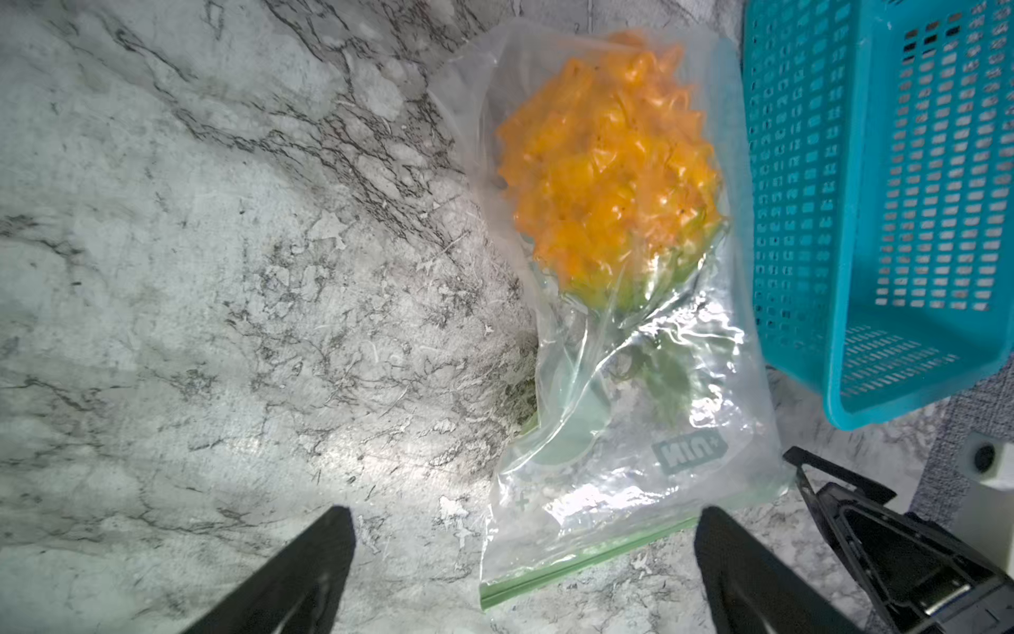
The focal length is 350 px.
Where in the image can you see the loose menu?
not found
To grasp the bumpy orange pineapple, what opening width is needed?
~9.9 centimetres
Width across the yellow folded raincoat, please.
not in frame
